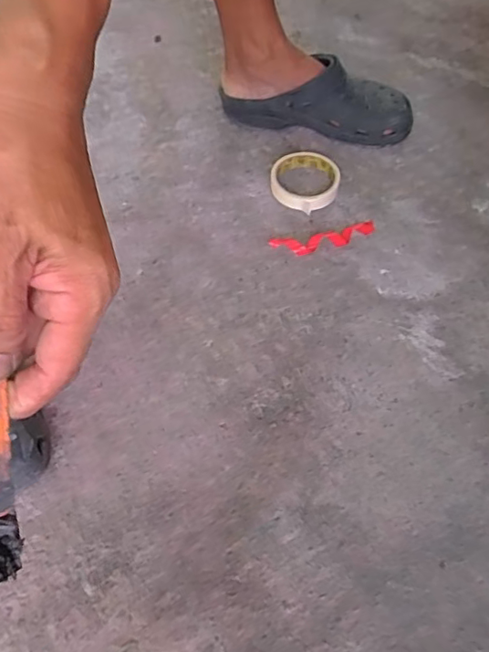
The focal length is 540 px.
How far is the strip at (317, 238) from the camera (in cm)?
65.4
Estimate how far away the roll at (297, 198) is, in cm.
70.3
